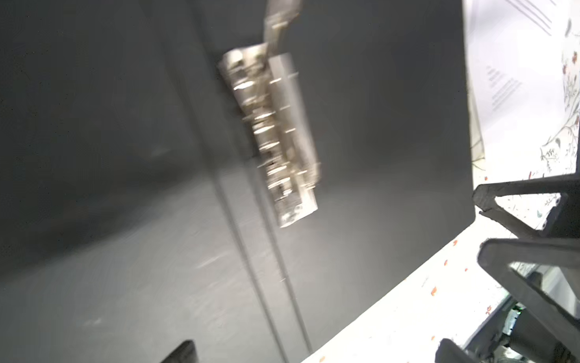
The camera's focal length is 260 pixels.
From the lens, the clip at <270, 101> is about 17 centimeters away.
Measured from the camera, the surface at <113, 196> is 14 centimeters away.
The distance from the camera to the surface at <88, 187> comes out to 13 centimeters.
From the lens, the surface at <542, 248> is about 11 centimeters away.
The range from the camera to the surface at <321, 86> is 18 centimeters.
Checking the surface at <91, 241> against the surface at <388, 52>, the one with less depth is the surface at <91, 241>.
The camera depth at the surface at <236, 0> is 15 centimeters.
